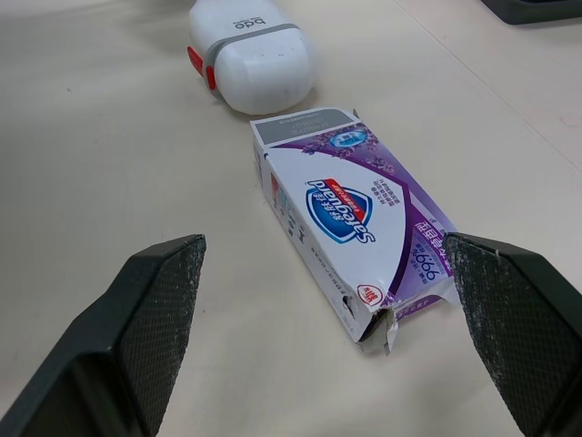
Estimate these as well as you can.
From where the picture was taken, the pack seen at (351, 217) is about 16.3 cm away.
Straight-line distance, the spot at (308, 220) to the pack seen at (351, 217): 2.0 cm.
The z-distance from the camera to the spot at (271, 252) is 19.6 cm.
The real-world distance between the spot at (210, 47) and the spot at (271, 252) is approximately 13.6 cm.
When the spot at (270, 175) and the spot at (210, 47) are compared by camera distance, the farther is the spot at (210, 47).
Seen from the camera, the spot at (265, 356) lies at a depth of 15.4 cm.
